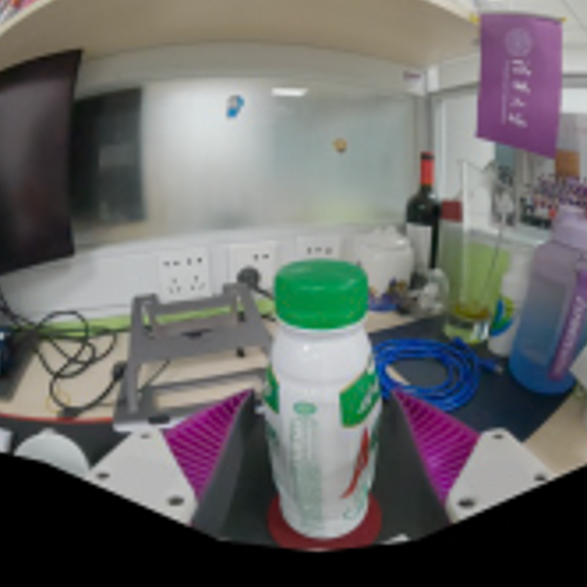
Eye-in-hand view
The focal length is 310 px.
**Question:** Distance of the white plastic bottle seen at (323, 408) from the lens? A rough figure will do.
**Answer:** 0.11 m from the camera.

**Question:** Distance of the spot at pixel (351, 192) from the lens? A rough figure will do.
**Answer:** 0.55 m from the camera.

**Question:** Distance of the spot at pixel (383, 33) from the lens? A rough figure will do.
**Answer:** 0.33 m from the camera.

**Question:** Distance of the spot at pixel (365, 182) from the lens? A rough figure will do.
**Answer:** 0.55 m from the camera.

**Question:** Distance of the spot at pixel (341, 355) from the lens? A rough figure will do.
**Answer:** 0.11 m from the camera.

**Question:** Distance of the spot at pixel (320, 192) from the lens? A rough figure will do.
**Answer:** 0.53 m from the camera.

